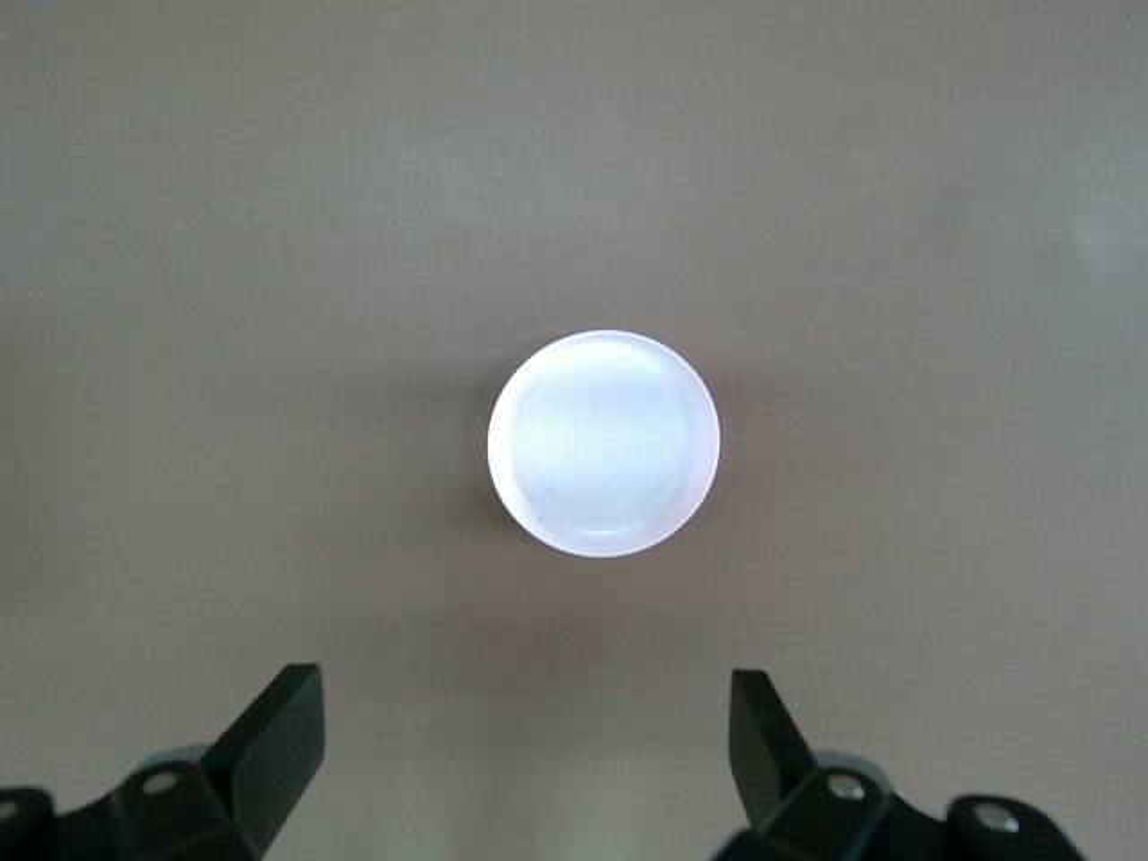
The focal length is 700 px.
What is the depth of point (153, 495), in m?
0.556
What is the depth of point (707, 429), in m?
0.562
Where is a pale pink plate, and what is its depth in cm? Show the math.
Location: (603, 445)
Opposite edges: (487, 443), (720, 443)
Apparent size = 720 - 487 = 233 px
Real size ~ 18.7 cm
Distance from the camera = focal length * real size / apparent size = 700 * 18.7 / 233 = 56.2 cm
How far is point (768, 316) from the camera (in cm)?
55.7
